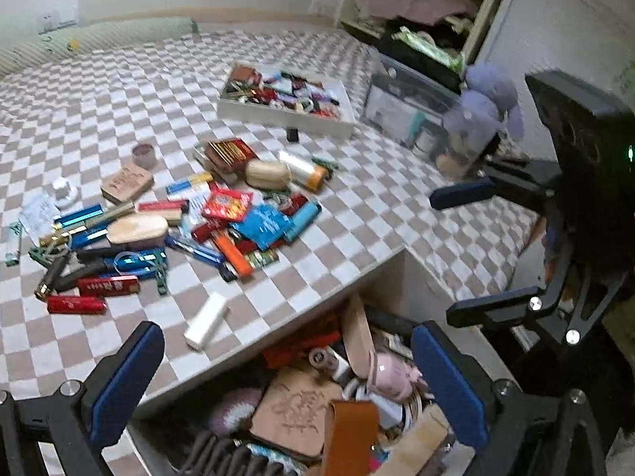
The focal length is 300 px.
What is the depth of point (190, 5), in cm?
96.5
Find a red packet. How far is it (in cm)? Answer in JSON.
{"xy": [227, 205], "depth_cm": 42.7}
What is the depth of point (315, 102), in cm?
69.7
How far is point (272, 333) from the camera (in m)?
0.221
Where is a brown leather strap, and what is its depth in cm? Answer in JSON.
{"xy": [347, 446], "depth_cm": 19.8}
